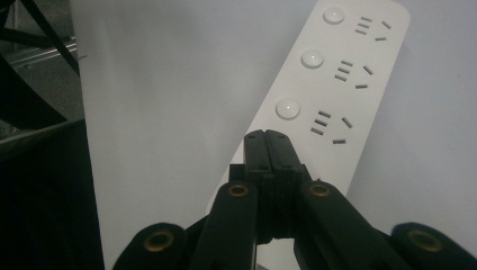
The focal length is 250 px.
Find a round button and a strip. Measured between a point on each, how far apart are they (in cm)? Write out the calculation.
Round button: at (287, 108), depth: about 15.7 cm
Strip: at (343, 68), depth: about 16.6 cm
Gap in the image plane: about 4.9 cm
Depth gap = 16.6 - 15.7 = 0.9 cm
Straight-line distance = sqrt(gap in the image plane^2 + depth gap^2) = sqrt(4.9^2 + 0.9^2) = 5.0 cm
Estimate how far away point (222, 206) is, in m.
0.063
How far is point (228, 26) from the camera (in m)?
0.228
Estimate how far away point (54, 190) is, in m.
0.249
